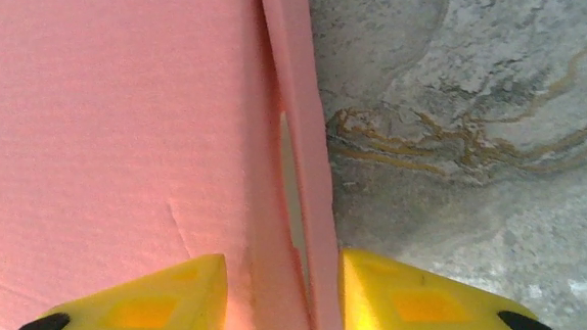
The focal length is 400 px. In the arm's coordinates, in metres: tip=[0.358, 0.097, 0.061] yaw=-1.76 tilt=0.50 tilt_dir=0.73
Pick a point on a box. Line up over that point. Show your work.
Box: pixel (132, 83)
Going straight down, the gripper lands at: (306, 242)
Error right in the image ≈ -0.052 m
Error up in the image ≈ 0.043 m
Image right, in the arm's axes = (cos(yaw), sin(yaw)) = (cos(-1.76), sin(-1.76)) = (-0.188, -0.982)
Image up, in the arm's axes = (-sin(yaw), cos(yaw)) = (0.982, -0.188)
Move = error right · image right + error up · image up = -0.052 · (-0.188, -0.982) + 0.043 · (0.982, -0.188) = (0.052, 0.043) m
New position = tip + move = (0.358, 0.097) + (0.052, 0.043) = (0.410, 0.140) m
Length of the move = √(0.052² + 0.043²) = 0.067 m
Lined up before moving (within 0.02 m)? 0.067 ≥ 0.02, so no
